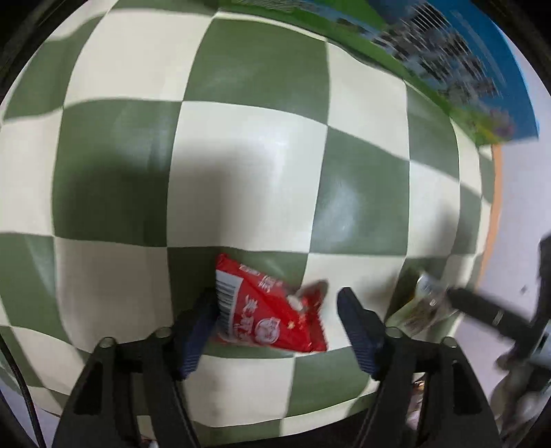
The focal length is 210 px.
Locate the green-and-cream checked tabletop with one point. column 240, row 155
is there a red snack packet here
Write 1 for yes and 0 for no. 1
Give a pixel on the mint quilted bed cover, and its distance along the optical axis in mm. I can't tell, because I don't see any mint quilted bed cover.
